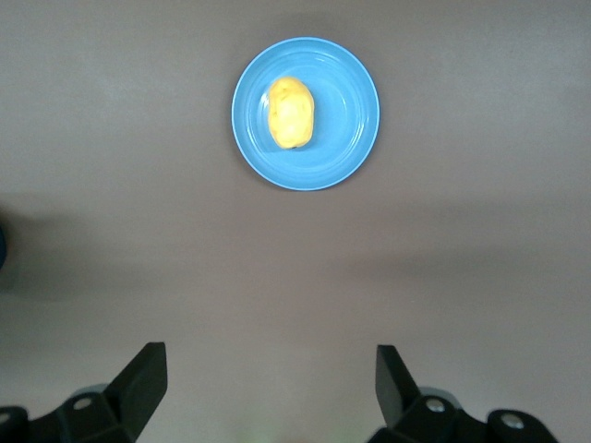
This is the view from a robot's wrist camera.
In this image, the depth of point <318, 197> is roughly 532 millimetres.
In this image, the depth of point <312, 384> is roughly 610 millimetres.
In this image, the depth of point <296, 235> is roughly 547 millimetres.
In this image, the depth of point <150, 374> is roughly 133 millimetres.
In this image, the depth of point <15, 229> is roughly 544 millimetres.
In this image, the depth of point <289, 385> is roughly 611 millimetres.
